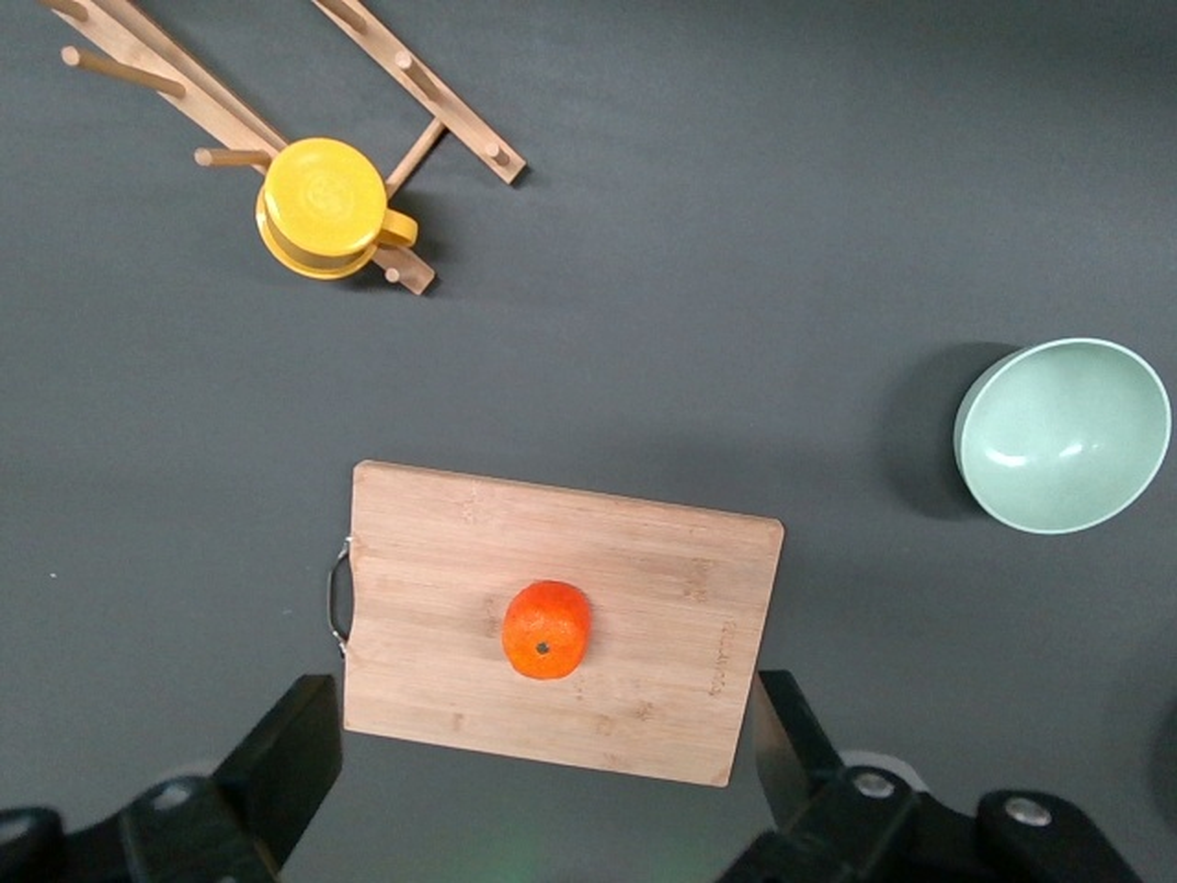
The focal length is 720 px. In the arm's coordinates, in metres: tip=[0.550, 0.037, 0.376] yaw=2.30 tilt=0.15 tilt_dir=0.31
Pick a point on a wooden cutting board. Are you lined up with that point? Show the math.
Wooden cutting board: at (675, 578)
Spot straight below the gripper: (612, 417)
Gap right in the picture ~ 0.048 m
Gap up in the picture ~ -0.125 m
Picture right, in the arm's axes = (cos(yaw), sin(yaw)) = (cos(2.30), sin(2.30)) = (-0.666, 0.746)
Picture up, in the arm's axes = (-sin(yaw), cos(yaw)) = (-0.746, -0.666)
Move = gap right * picture right + gap up * picture up = 0.048 * (-0.666, 0.746) + (-0.125) * (-0.746, -0.666) = (0.061, 0.119) m
New position = tip + move = (0.550, 0.037) + (0.061, 0.119) = (0.611, 0.156) m
Length of the move = sqrt(0.061**2 + 0.119**2) = 0.134 m
Lined up (within 0.02 m)? 0.134 >= 0.02, so no
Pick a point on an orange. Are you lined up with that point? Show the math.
Orange: at (548, 615)
Spot straight below the gripper: (612, 417)
Gap right in the picture ~ -0.044 m
Gap up in the picture ~ -0.134 m
Picture right, in the arm's axes = (cos(yaw), sin(yaw)) = (cos(2.30), sin(2.30)) = (-0.666, 0.746)
Picture up, in the arm's axes = (-sin(yaw), cos(yaw)) = (-0.746, -0.666)
Move = gap right * picture right + gap up * picture up = -0.044 * (-0.666, 0.746) + (-0.134) * (-0.746, -0.666) = (0.129, 0.056) m
New position = tip + move = (0.550, 0.037) + (0.129, 0.056) = (0.679, 0.093) m
Length of the move = sqrt(0.129**2 + 0.056**2) = 0.141 m
Lined up (within 0.02 m)? 0.141 >= 0.02, so no
